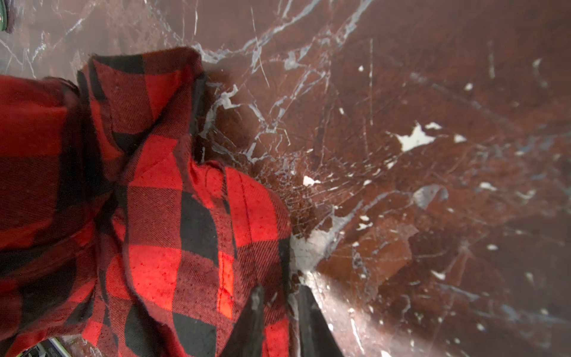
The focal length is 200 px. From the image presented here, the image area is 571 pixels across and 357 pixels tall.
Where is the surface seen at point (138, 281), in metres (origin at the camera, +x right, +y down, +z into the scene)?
(-0.100, 0.068, 0.143)

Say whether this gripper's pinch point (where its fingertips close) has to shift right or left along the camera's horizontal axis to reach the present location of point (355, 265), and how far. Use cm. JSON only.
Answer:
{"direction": "right", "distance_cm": 4.0}

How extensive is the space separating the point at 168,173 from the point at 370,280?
0.424 feet

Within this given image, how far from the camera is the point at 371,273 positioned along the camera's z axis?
97 mm

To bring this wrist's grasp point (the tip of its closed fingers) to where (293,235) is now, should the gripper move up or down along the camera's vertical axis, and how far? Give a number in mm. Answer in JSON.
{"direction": "up", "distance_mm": 21}

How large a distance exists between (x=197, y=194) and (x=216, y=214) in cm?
1.8

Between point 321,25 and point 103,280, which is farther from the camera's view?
point 103,280

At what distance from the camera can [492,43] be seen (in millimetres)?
72

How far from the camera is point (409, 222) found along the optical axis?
8.8cm

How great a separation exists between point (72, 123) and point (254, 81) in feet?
0.382

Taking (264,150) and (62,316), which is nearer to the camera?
(264,150)

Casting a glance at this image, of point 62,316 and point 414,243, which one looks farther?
point 62,316

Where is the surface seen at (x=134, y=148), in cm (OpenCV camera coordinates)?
(-9.7, -2.0, 13.6)

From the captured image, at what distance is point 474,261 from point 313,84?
3.90 inches

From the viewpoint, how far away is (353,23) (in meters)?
0.092

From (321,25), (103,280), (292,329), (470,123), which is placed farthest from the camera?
(103,280)

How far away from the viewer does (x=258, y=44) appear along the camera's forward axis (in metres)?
0.115

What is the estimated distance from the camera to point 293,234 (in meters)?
0.115

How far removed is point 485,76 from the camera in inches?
2.88

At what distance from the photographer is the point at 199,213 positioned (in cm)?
12.4

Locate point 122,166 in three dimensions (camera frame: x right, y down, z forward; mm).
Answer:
(-108, -9, 140)

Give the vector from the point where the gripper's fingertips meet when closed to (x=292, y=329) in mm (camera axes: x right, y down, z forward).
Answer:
(10, 33, 25)

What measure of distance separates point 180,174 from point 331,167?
0.300 ft

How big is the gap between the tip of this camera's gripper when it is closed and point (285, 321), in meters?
0.025

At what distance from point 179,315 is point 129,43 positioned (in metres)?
0.207

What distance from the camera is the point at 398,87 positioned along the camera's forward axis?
3.37 inches

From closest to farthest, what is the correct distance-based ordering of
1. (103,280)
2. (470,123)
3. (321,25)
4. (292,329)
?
(470,123) → (321,25) → (292,329) → (103,280)
